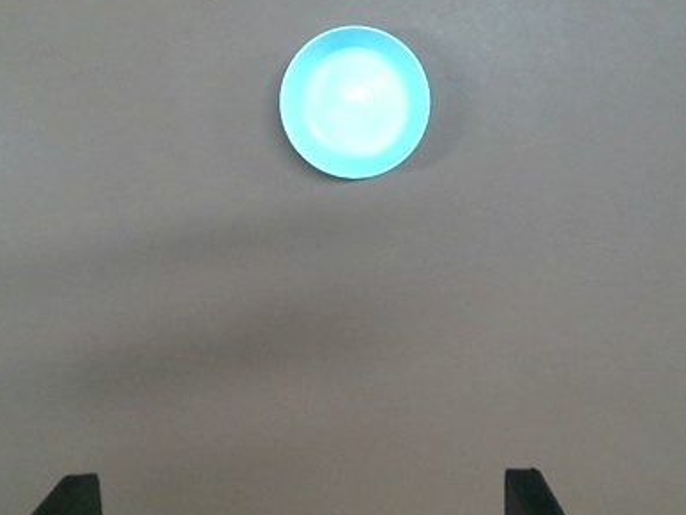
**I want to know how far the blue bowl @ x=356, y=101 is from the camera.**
22.7 inches

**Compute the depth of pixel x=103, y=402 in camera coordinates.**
25.6 inches

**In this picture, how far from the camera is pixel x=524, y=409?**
25.1 inches

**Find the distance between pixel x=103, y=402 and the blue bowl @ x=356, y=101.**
14.4 inches

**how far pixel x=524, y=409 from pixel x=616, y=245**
6.8 inches

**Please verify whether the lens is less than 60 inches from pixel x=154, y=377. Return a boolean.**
true

